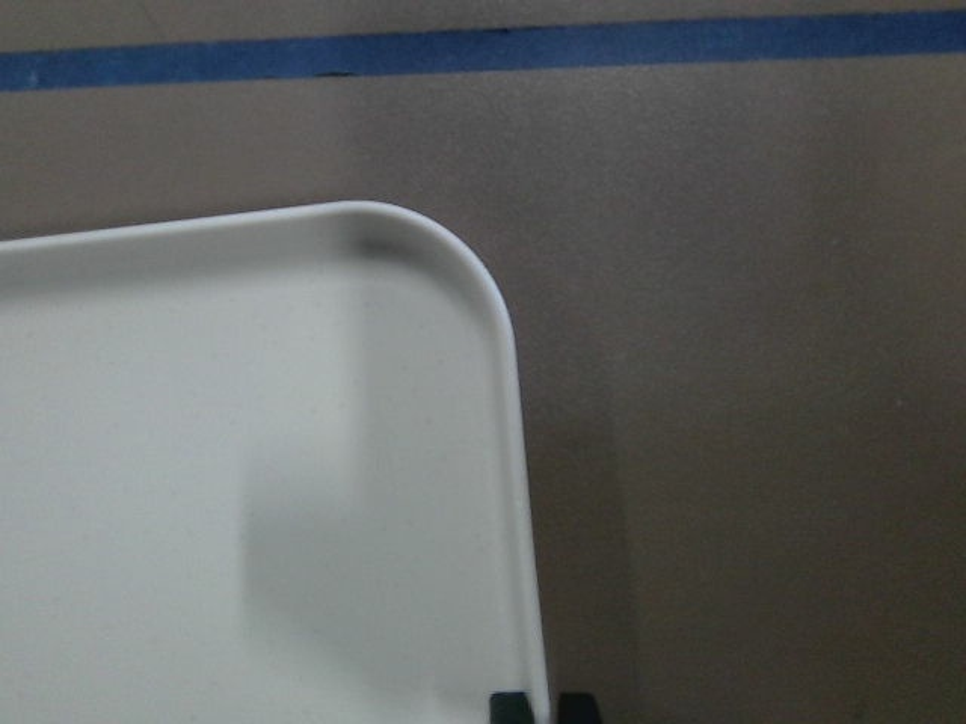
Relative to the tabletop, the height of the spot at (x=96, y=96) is 0.0 centimeters.
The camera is 16.0 centimeters above the tabletop.
